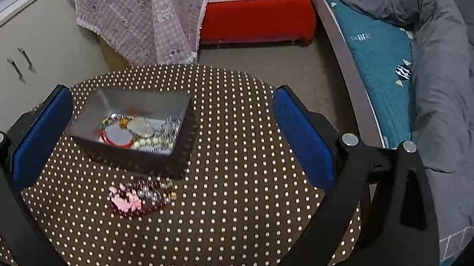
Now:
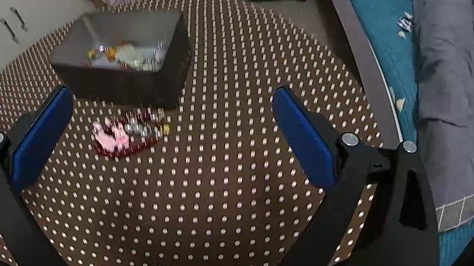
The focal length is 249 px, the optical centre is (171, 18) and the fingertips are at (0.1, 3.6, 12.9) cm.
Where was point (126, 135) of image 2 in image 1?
[138, 199]
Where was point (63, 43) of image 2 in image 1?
[80, 115]
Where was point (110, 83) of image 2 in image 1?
[124, 155]
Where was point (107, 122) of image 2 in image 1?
[122, 188]
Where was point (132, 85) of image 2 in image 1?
[144, 157]
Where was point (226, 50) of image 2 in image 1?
[229, 118]
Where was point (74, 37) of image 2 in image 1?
[90, 107]
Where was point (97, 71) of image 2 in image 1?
[114, 147]
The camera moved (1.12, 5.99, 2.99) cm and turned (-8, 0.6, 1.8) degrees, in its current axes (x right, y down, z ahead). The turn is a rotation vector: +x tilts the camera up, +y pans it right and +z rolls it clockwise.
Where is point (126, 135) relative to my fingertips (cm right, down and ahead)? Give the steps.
Same point in image 1: (138, 199)
Lens distortion: too large to triangulate
Depth by eye ≈ 22.8 cm
Right of the camera ≈ -4.5 cm
Down from the camera ≈ 11.8 cm
From the fingertips = (right, down, depth) - fingertips = (-4.5, 11.8, 22.8) - (0.1, 3.6, 12.9) = (-4.6, 8.2, 9.9) cm
If I closed now, would that point be between the fingertips? no
